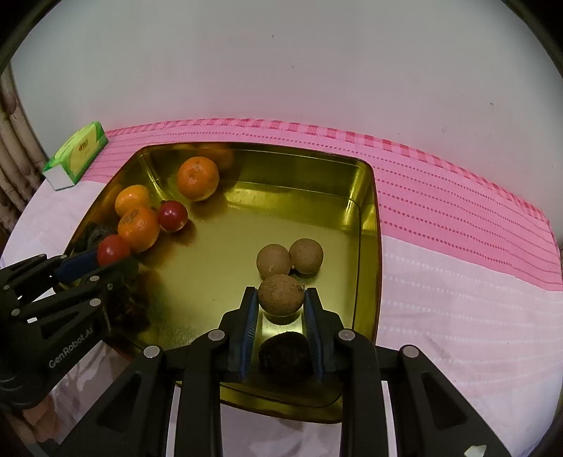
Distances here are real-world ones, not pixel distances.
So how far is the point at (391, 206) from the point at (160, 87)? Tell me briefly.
The distance is about 0.388 meters.
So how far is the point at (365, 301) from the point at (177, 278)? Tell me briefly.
The distance is about 0.140 meters.
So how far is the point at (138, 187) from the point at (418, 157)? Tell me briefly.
The distance is about 0.330 meters.
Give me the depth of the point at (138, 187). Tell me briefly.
That's 0.175 meters.
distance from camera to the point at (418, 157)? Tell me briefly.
Its depth is about 0.230 meters.
